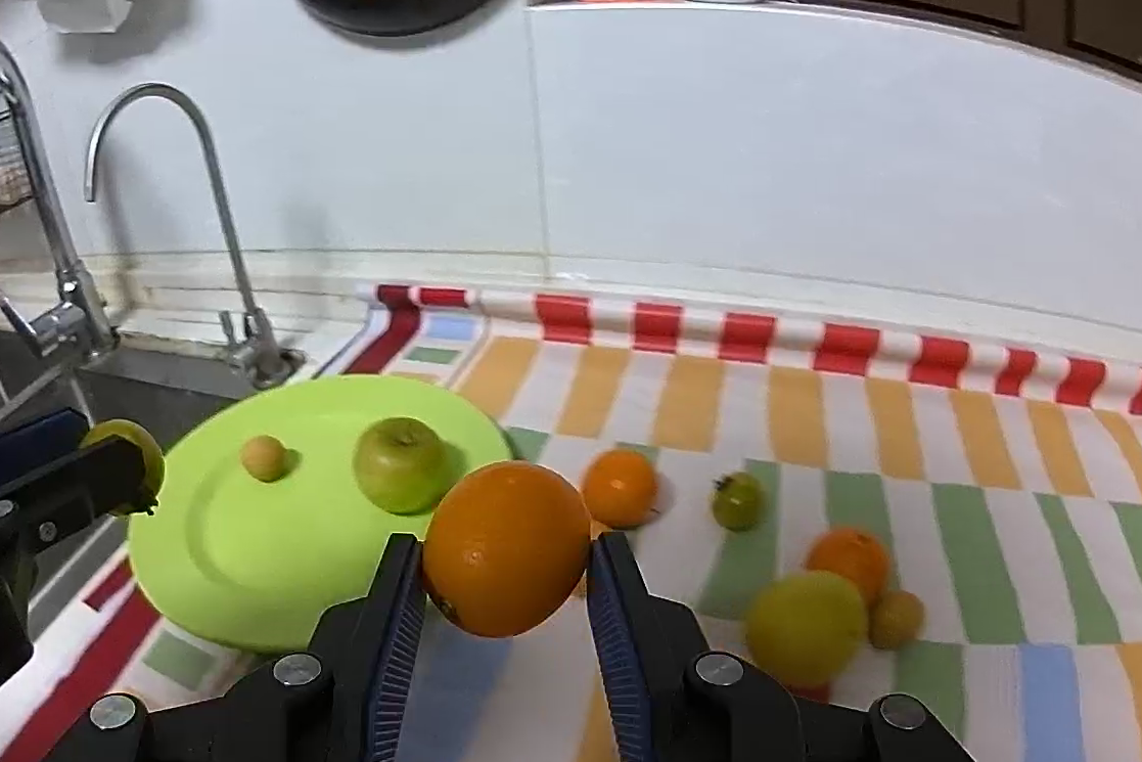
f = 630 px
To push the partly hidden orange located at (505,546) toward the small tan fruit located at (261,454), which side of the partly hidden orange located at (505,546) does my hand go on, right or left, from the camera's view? right
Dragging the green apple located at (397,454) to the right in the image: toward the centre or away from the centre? toward the centre
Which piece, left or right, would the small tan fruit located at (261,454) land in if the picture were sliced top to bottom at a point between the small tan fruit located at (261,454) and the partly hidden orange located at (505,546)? left
